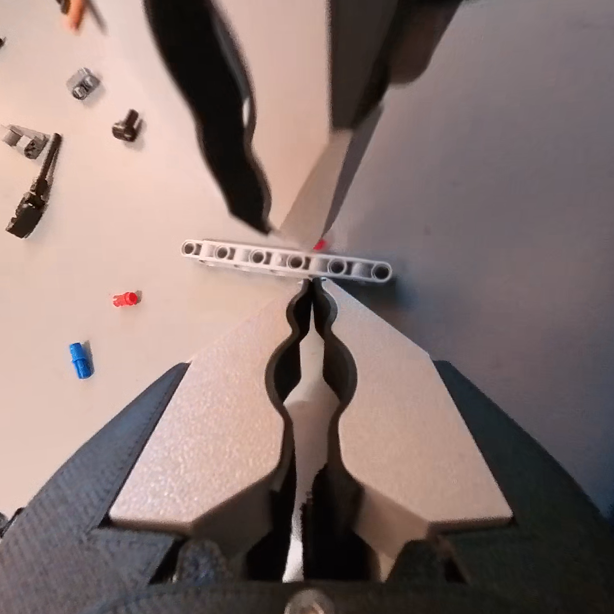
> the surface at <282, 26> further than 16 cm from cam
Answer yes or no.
No.
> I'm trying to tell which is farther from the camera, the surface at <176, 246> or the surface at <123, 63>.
Of the surface at <176, 246> and the surface at <123, 63>, the camera is farther from the surface at <123, 63>.
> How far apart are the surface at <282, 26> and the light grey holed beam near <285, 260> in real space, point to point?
The vector from the surface at <282, 26> to the light grey holed beam near <285, 260> has a length of 9.6 cm.
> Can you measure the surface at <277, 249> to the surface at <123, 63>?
The estimated distance from the surface at <123, 63> to the surface at <277, 249> is 15.3 cm.
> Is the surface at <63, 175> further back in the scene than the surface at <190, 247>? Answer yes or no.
Yes.
